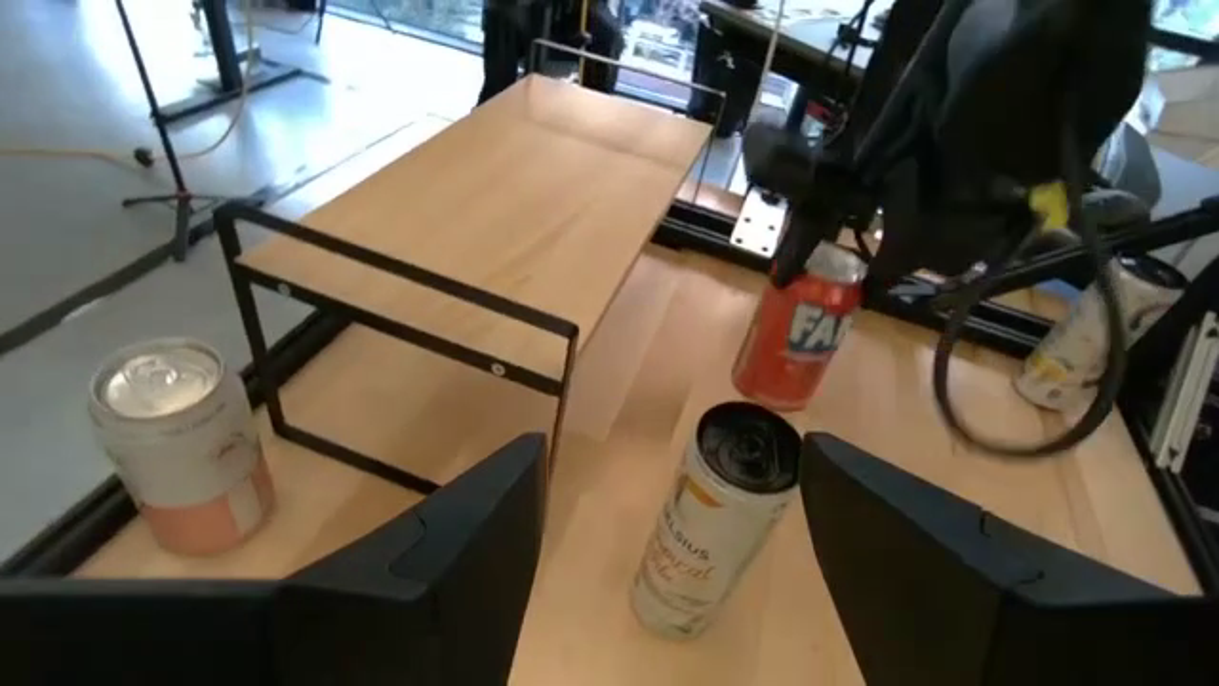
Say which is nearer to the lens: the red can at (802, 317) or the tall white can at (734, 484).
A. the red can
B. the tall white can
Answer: B
